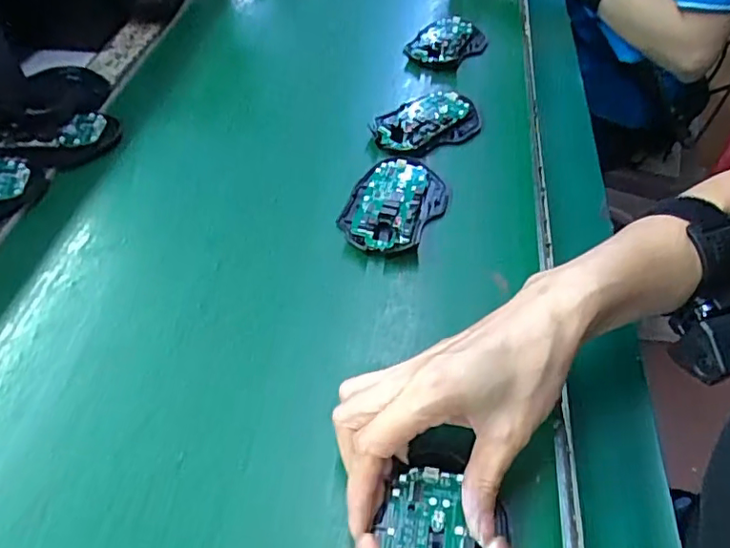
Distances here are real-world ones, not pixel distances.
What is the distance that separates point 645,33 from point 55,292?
2.531 ft

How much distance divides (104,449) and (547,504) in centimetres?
24.8

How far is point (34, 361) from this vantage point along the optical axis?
352mm

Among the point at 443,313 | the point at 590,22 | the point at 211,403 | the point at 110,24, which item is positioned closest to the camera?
the point at 211,403

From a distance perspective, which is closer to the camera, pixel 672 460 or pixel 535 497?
pixel 535 497

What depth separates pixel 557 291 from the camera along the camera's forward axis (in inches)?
11.01

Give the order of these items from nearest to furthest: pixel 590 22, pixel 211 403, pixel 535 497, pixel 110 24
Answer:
1. pixel 535 497
2. pixel 211 403
3. pixel 110 24
4. pixel 590 22

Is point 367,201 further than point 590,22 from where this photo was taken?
No

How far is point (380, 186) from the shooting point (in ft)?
1.473

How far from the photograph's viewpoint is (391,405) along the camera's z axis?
0.881ft

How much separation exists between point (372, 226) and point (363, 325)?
0.263 ft

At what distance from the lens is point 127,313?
0.377 meters

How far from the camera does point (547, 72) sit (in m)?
0.561

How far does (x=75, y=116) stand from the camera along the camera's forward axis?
48.7 centimetres

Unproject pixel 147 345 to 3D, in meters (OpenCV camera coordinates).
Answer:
(-0.138, 0.045, 0.363)

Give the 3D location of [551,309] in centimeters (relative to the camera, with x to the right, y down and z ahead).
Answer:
(9.3, 1.8, 27.3)

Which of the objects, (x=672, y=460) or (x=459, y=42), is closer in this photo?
(x=672, y=460)

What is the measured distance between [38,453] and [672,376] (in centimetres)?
54.8

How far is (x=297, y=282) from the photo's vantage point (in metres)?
0.395

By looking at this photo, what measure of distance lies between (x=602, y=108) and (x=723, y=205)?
62.0 centimetres

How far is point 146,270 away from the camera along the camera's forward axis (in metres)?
0.403

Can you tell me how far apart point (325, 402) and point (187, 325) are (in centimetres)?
10.9

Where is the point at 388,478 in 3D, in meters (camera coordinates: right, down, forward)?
(0.013, 0.109, 0.296)
